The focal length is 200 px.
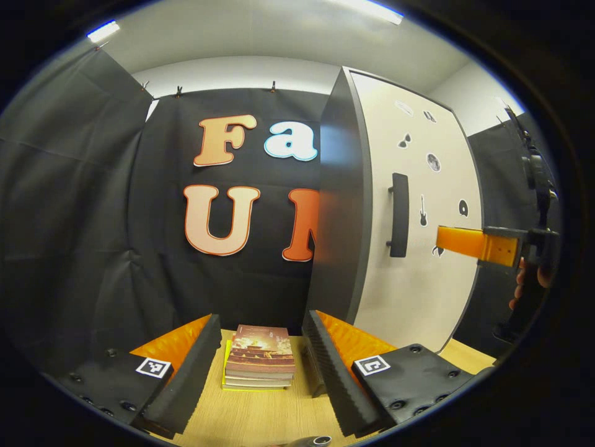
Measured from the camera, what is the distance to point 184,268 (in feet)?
2.406

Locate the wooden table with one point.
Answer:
[263, 416]

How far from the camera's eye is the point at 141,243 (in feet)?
2.230

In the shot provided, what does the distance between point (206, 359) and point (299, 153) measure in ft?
2.828

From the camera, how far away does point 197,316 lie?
0.739 m

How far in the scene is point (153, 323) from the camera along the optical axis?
650 millimetres

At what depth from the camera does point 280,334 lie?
0.566 m

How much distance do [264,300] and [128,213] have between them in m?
0.751

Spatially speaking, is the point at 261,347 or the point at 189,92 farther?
the point at 189,92

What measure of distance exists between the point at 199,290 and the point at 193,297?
59 mm

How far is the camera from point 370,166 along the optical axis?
32.2cm

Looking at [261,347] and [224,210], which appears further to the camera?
[224,210]

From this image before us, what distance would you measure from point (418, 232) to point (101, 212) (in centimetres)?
101.9

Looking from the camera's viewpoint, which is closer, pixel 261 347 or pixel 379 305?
pixel 379 305

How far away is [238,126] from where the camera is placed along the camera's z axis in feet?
2.641

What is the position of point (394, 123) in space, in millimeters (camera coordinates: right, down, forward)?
(213, -234, 334)

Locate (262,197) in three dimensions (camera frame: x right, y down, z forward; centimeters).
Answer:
(-13.5, -11.4, 76.9)

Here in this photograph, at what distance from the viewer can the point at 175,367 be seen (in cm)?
6.0
